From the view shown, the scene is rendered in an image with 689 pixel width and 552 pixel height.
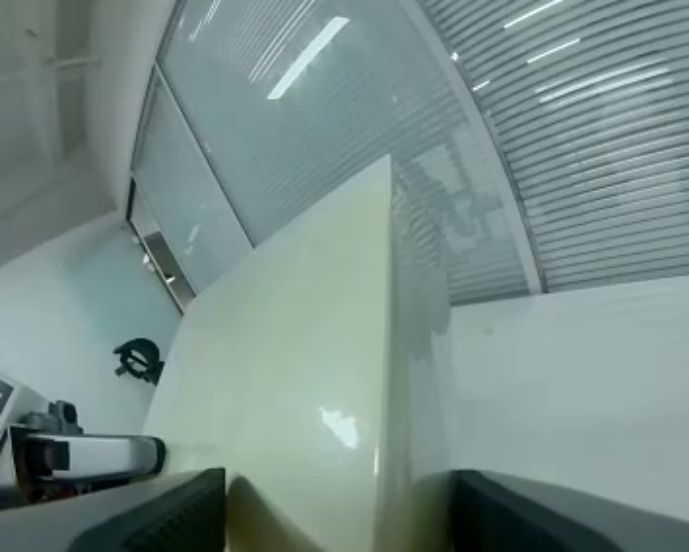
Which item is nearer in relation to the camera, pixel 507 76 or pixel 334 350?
pixel 334 350

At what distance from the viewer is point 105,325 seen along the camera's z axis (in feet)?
7.174

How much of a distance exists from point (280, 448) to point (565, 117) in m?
0.729

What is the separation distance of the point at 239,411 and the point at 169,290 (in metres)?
3.053

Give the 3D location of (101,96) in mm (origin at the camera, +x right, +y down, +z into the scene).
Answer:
(-1822, -1449, 1723)

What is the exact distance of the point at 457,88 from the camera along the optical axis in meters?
0.594

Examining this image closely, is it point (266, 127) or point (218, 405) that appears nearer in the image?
point (218, 405)

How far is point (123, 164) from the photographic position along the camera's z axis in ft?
6.366

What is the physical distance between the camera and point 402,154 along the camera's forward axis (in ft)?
2.464

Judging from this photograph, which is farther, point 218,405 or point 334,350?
point 218,405

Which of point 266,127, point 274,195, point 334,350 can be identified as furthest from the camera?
point 274,195

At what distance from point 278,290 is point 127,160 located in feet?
8.264

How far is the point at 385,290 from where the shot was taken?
83mm

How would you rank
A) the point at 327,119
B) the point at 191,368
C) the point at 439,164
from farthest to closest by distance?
the point at 327,119 > the point at 439,164 > the point at 191,368

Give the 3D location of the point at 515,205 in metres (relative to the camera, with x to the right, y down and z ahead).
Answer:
(0.386, -0.169, 0.617)

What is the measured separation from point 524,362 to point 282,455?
1.685 feet

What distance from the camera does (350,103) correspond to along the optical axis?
2.536ft

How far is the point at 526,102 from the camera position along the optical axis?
1.733ft

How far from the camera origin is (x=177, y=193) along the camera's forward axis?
62.53 inches

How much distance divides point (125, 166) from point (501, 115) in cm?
249.2

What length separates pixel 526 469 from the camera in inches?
10.87

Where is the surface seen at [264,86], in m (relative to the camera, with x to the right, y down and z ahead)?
(-0.262, -0.648, 0.911)

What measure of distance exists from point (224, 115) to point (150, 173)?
41.07 inches
